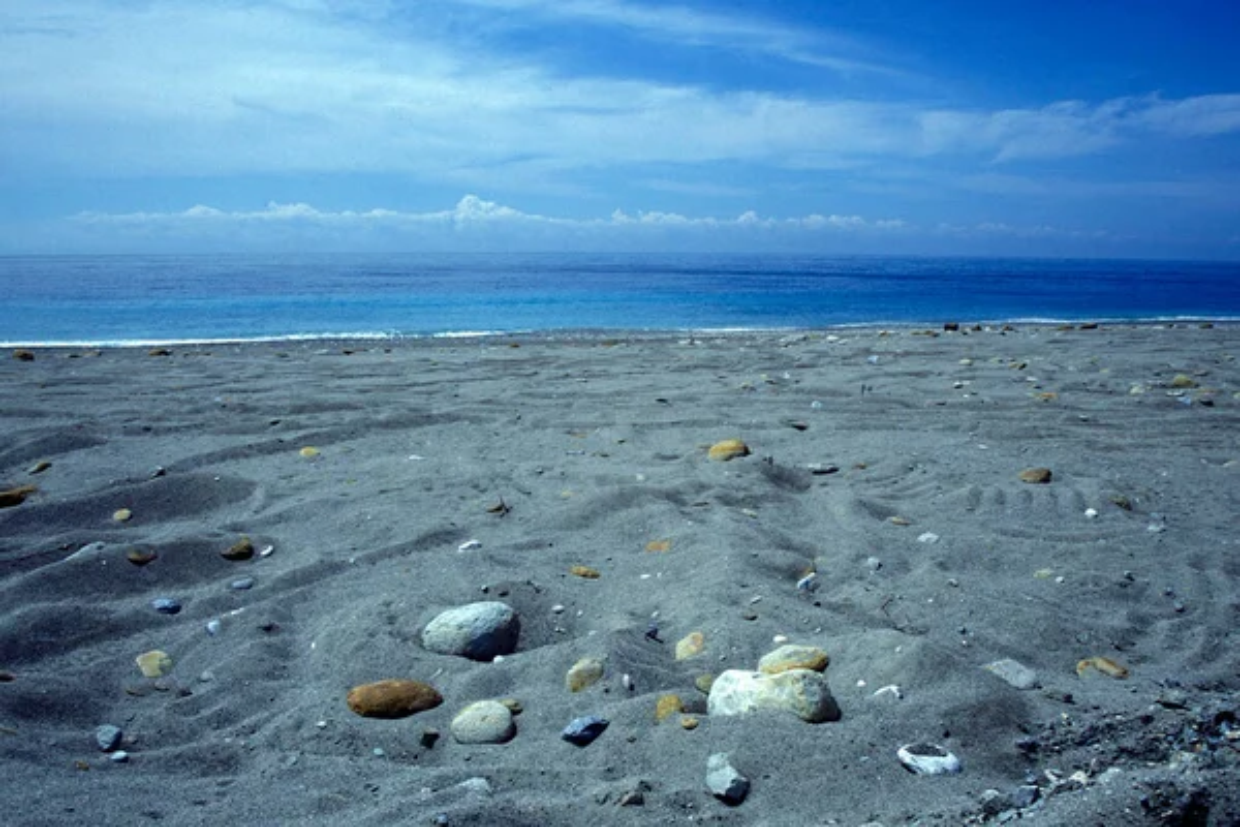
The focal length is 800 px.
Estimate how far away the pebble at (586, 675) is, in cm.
255.5
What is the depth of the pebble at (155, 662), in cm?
270.9
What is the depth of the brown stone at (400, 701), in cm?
244.7
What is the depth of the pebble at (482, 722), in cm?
231.1
